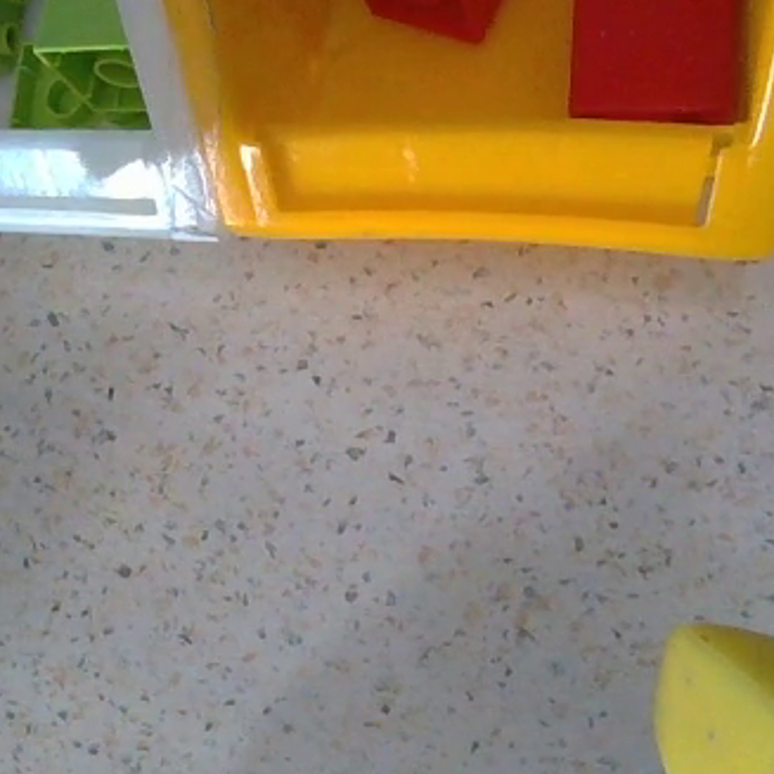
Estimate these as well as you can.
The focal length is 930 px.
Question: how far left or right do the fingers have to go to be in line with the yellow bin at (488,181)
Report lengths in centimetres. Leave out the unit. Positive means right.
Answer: +3.7

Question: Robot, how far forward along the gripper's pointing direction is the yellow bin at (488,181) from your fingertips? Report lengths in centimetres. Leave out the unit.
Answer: 11.9

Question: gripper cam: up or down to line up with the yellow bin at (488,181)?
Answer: up

